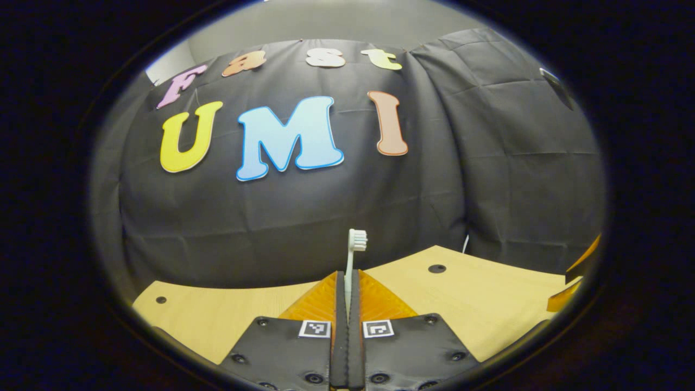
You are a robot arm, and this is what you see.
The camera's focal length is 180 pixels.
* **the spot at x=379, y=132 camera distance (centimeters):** 76
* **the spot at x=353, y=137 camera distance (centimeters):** 71
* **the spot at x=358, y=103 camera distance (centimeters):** 75
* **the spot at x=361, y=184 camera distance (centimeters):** 70
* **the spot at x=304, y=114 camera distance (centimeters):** 65
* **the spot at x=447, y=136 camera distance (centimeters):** 89
